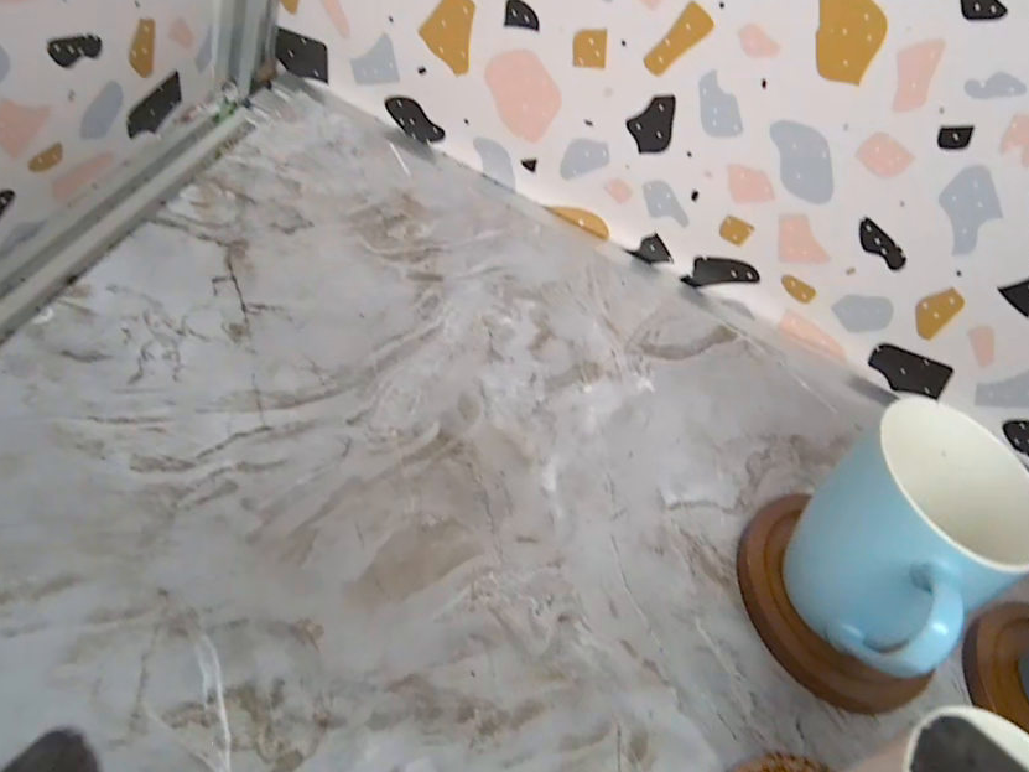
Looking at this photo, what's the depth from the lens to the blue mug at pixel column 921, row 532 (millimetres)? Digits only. 341
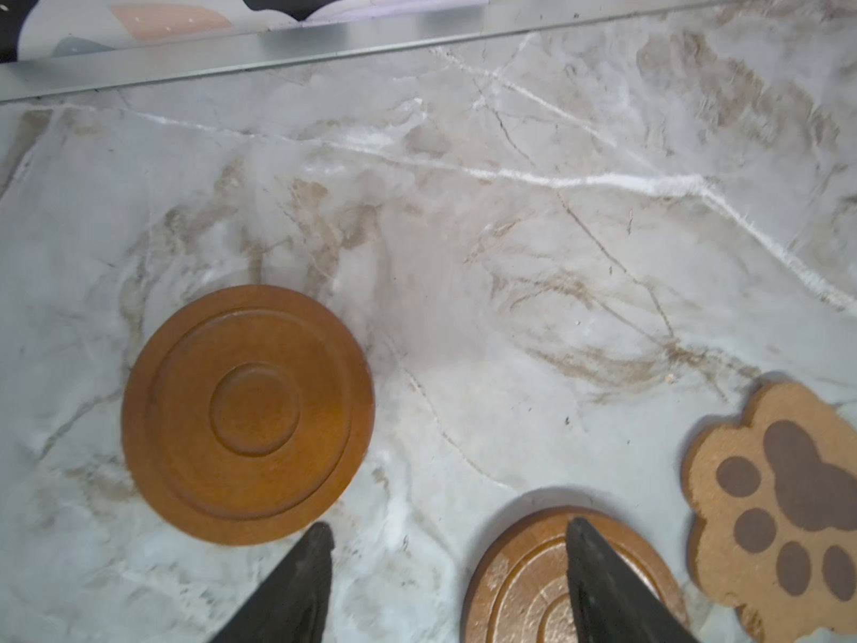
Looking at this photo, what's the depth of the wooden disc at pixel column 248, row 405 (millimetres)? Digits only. 166
